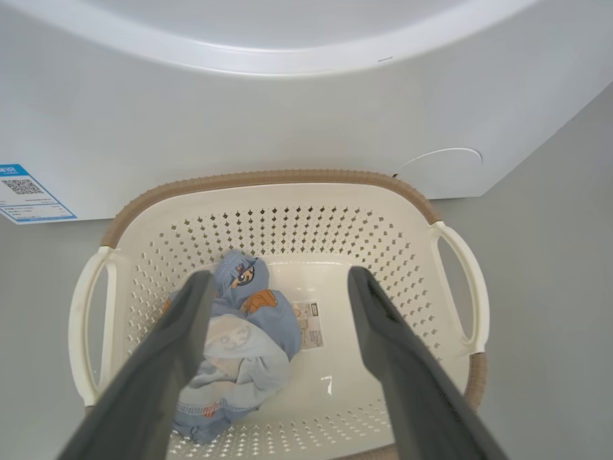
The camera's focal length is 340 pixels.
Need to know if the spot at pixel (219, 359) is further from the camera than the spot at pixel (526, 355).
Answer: no
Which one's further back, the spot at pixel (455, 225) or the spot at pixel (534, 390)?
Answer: The spot at pixel (455, 225), it's more distant.
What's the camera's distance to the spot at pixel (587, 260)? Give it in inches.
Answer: 17.8 inches.
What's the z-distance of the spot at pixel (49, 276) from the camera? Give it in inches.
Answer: The camera is 13.8 inches from the spot at pixel (49, 276).
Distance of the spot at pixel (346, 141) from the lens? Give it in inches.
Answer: I'd estimate 11.7 inches.
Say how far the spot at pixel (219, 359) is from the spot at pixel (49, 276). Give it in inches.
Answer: Just about 8.8 inches.
